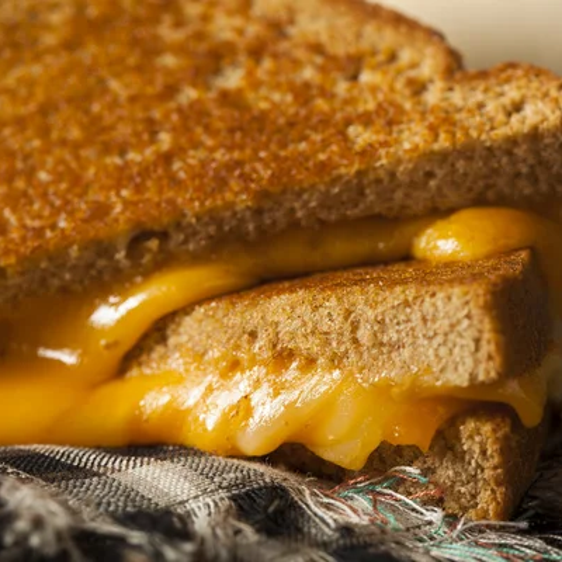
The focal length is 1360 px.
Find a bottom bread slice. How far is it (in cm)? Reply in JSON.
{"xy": [451, 462], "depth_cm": 19.2}
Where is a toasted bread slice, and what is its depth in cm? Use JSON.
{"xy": [391, 351], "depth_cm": 19.1}
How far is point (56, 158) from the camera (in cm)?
22.7
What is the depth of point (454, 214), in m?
0.22
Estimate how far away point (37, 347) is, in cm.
22.0
